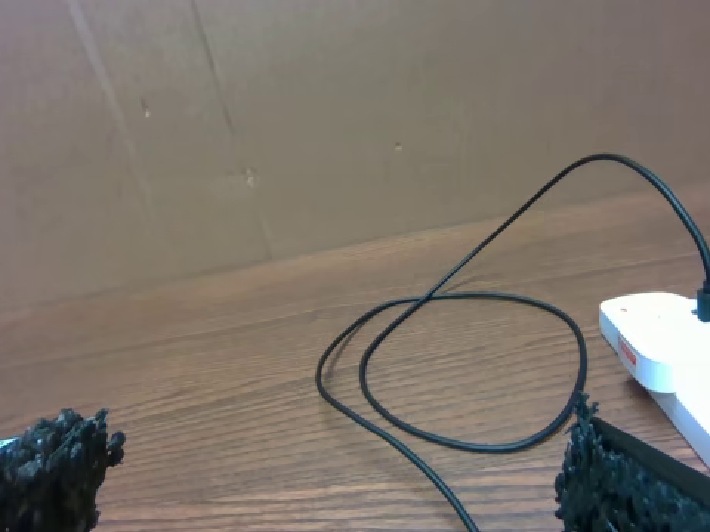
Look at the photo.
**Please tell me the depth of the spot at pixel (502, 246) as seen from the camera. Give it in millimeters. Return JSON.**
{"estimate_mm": 551}

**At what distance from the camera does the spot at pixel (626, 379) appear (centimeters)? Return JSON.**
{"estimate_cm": 33.8}

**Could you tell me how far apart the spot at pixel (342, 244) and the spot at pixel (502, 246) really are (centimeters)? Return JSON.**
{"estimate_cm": 20.9}

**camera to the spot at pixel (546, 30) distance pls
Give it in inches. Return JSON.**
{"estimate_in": 20.9}

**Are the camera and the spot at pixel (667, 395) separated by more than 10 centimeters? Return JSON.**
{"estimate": true}

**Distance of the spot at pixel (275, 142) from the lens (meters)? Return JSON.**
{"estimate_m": 0.592}

